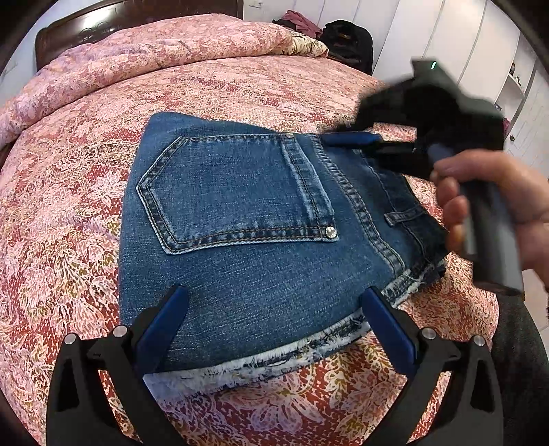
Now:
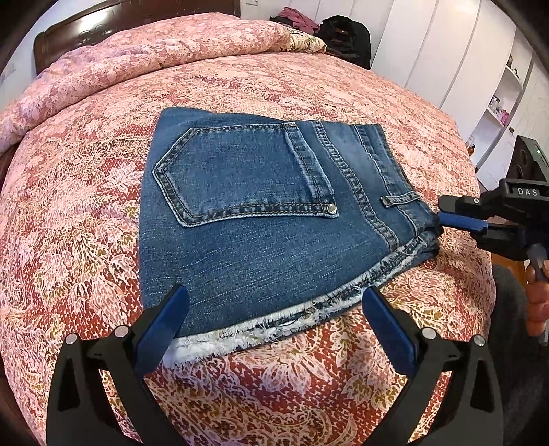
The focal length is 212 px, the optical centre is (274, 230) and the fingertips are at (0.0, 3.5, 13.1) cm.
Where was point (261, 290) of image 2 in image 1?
[250, 328]
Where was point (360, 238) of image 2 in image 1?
[362, 265]
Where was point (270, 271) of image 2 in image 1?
[260, 307]
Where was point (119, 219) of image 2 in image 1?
[102, 235]
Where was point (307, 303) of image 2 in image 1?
[301, 341]
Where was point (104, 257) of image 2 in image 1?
[85, 278]
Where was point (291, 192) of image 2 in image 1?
[285, 214]
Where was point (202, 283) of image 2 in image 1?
[188, 318]
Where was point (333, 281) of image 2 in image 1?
[330, 316]
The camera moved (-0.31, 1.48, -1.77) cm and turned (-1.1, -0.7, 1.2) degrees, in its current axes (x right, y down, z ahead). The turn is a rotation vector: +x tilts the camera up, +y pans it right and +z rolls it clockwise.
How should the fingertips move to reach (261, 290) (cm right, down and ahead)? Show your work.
Same point in image 1: (250, 328)
Lens distortion: too large to triangulate
Depth by eye: about 11.8 cm
Right of the camera: about -0.7 cm
Down from the camera: about 3.5 cm
From the fingertips = (right, down, depth) - fingertips = (-0.7, 3.5, 11.8) - (0.0, 3.5, 13.1) = (-0.7, 0.0, -1.3) cm
Would closing now pinch that exact spot? yes
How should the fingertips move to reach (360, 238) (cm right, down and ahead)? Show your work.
Same point in image 1: (362, 265)
Lens distortion: too large to triangulate
Depth by eye: about 14.8 cm
Right of the camera: about 6.4 cm
Down from the camera: about 0.6 cm
From the fingertips = (right, down, depth) - fingertips = (6.4, 0.6, 14.8) - (0.0, 3.5, 13.1) = (6.4, -2.9, 1.7) cm
Would closing now pinch that exact spot? no
